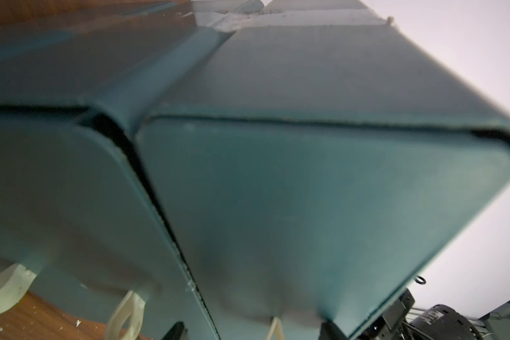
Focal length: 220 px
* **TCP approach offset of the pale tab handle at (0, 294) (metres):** 0.018
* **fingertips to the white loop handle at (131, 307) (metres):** 0.063
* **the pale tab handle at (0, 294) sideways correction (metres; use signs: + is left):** +0.132
